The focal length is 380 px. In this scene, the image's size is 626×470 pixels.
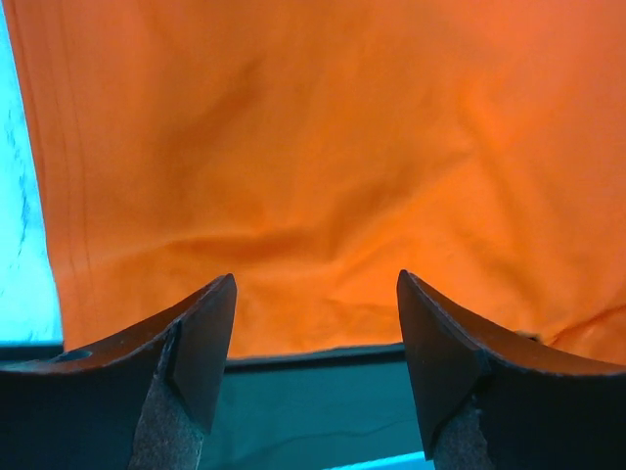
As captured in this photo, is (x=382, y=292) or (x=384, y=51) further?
(x=382, y=292)

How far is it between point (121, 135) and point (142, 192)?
28mm

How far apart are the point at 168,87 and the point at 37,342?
153 millimetres

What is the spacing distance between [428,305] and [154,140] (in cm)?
14.4

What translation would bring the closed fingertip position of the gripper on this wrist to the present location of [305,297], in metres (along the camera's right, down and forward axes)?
(-0.007, 0.020, 0.097)

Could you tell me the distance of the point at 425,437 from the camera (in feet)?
0.37

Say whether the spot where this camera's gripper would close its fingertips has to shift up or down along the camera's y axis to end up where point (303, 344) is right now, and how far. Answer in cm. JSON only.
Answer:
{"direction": "down", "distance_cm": 5.6}

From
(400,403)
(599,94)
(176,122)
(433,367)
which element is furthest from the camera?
(400,403)

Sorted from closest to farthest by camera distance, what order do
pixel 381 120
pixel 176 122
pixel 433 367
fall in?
pixel 433 367 < pixel 176 122 < pixel 381 120

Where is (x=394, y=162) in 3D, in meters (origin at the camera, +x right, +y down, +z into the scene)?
(0.045, -0.043, 0.224)

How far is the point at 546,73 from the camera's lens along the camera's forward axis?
234 mm

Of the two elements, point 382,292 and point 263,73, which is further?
point 382,292

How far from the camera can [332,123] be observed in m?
0.20

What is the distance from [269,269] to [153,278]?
0.07 metres

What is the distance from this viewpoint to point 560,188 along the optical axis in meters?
0.28

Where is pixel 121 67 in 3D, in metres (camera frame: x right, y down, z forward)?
(-0.085, -0.073, 0.163)

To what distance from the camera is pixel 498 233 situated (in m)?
0.28

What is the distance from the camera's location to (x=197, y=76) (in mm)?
173

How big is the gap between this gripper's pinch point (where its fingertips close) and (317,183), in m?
0.08

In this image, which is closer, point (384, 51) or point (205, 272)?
point (384, 51)

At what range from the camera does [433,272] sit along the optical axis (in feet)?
0.90

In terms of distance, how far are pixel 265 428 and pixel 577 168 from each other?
0.30m

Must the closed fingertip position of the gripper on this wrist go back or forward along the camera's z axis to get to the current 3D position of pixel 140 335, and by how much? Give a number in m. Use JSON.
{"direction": "back", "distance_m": 0.062}

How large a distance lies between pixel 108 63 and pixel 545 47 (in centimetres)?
23.6

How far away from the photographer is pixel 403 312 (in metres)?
0.14

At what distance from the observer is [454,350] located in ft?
0.29

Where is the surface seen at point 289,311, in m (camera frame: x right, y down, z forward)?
(-0.019, 0.049, 0.248)
